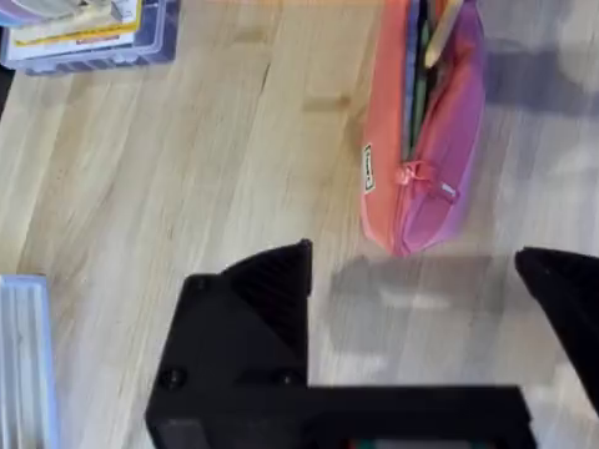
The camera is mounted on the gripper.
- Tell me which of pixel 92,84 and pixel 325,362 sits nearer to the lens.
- Pixel 325,362
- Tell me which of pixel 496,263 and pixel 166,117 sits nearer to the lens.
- Pixel 496,263
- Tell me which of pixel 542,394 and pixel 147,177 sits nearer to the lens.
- Pixel 542,394
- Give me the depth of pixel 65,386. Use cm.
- 45 cm
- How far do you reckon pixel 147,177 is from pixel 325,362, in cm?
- 25 cm
